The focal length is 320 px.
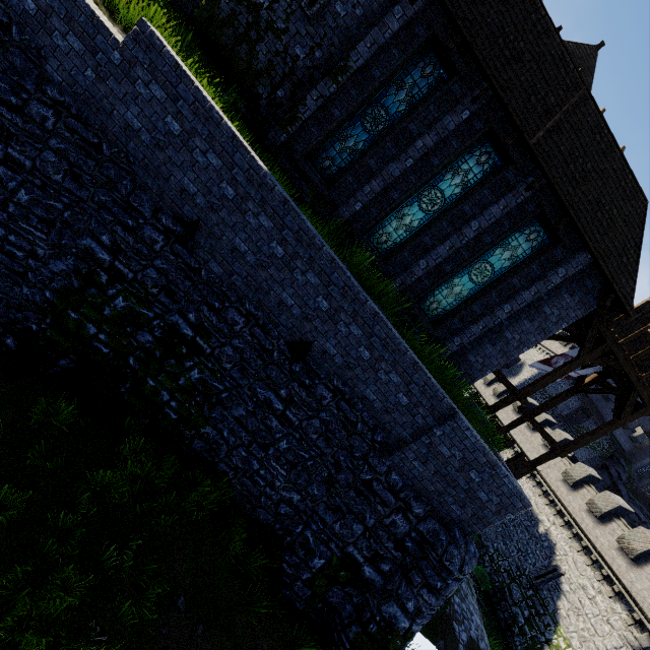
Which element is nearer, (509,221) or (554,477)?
(509,221)

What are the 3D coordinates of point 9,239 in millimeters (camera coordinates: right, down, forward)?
(-6345, -1727, 6539)

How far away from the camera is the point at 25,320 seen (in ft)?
22.6

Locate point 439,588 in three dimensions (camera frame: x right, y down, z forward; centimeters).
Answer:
(300, 693, 855)

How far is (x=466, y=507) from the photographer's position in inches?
335

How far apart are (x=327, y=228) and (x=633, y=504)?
68.7 metres

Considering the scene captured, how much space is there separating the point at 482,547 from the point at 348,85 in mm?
34475

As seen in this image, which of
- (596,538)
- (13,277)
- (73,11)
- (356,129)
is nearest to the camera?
(73,11)

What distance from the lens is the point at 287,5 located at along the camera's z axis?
9.21 m

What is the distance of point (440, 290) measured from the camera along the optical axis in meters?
11.5

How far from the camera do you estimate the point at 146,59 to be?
5926mm

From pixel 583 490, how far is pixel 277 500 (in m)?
29.4

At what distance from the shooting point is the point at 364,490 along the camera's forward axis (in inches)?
324

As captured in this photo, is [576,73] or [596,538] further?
[596,538]

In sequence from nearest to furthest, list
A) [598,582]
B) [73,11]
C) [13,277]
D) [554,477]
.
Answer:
[73,11] → [13,277] → [598,582] → [554,477]

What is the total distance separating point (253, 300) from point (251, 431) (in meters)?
3.16

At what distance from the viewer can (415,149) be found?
9742mm

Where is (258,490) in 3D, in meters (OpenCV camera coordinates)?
(-1.66, 4.11, 8.10)

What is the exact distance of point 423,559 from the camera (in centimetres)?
857

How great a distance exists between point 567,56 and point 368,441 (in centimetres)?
1333

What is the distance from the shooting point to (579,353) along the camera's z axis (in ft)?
45.4

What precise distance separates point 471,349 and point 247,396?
8.52m

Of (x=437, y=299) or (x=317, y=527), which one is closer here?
(x=317, y=527)
